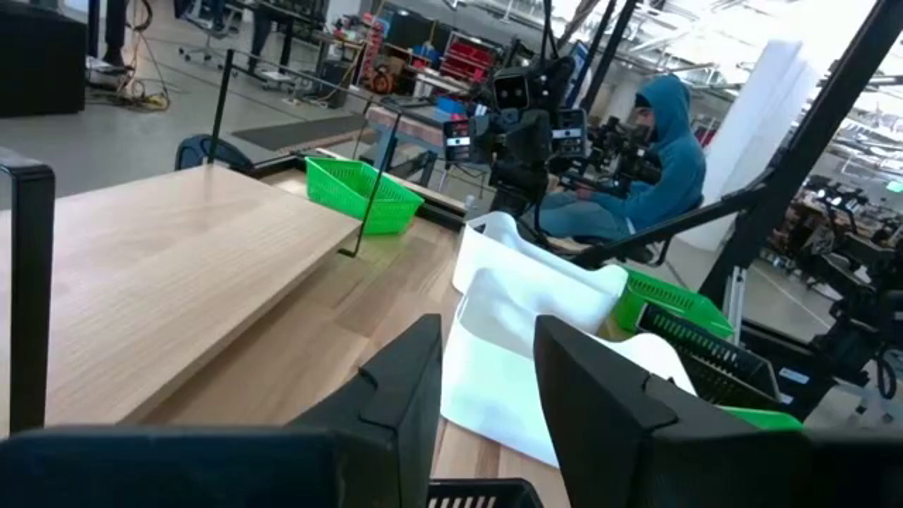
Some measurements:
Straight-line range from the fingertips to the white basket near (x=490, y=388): 9.4 inches.
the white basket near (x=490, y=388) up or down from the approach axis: Down.
